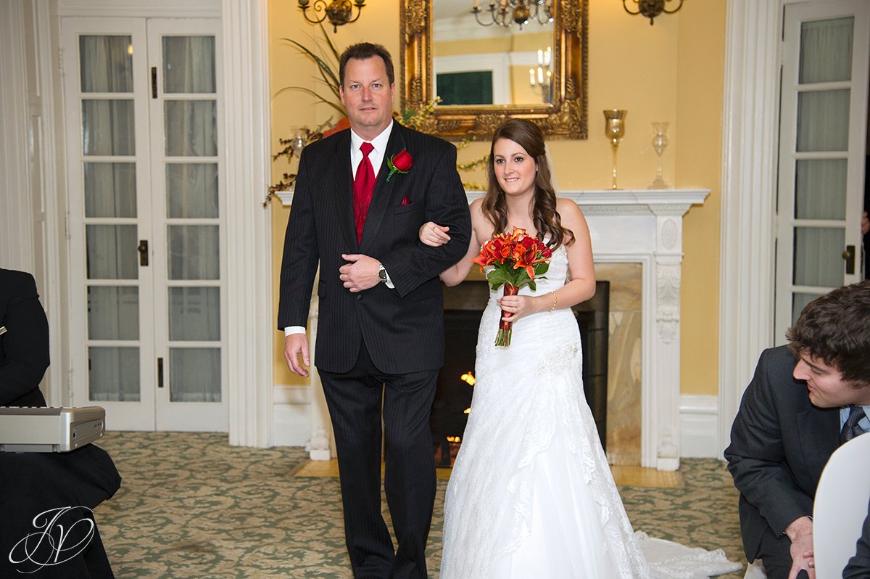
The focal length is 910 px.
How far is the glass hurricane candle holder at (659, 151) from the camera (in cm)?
527.7
